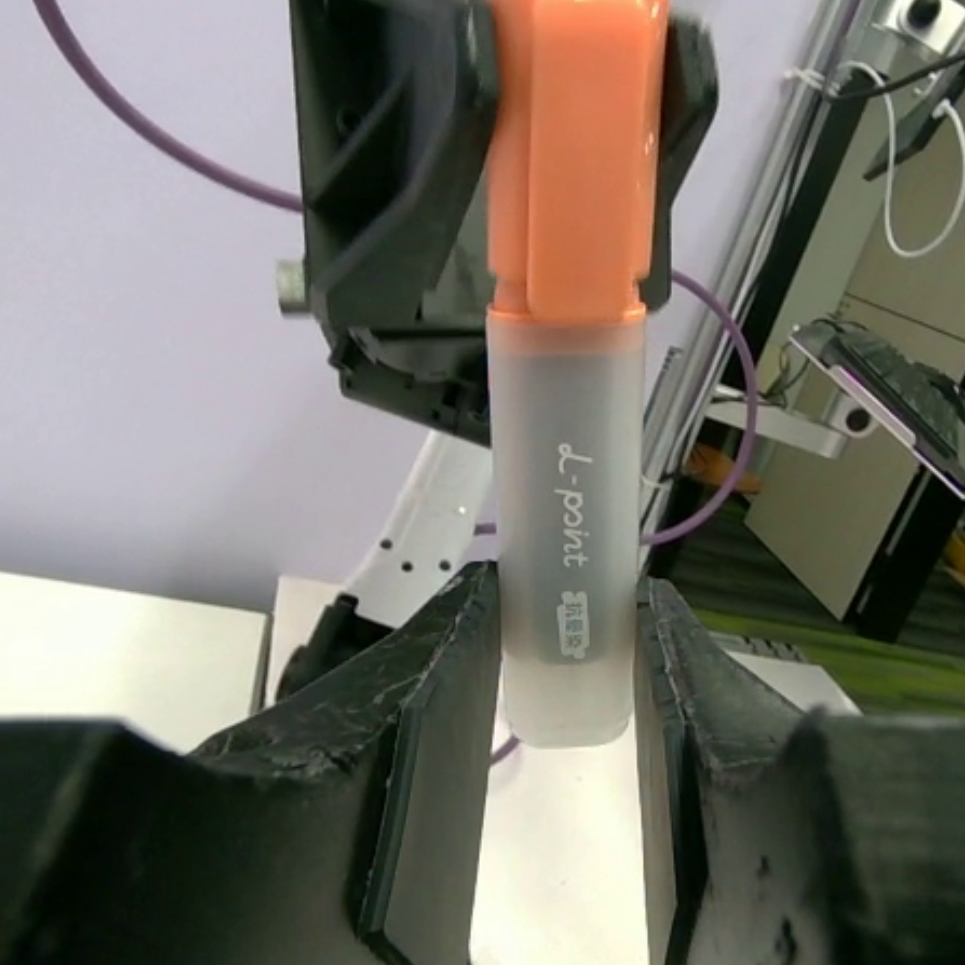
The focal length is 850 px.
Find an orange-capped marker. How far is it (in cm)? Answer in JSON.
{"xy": [583, 37], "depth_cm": 10.2}
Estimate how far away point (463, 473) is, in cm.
50.5
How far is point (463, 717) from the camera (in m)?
0.112
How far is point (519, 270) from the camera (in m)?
0.118
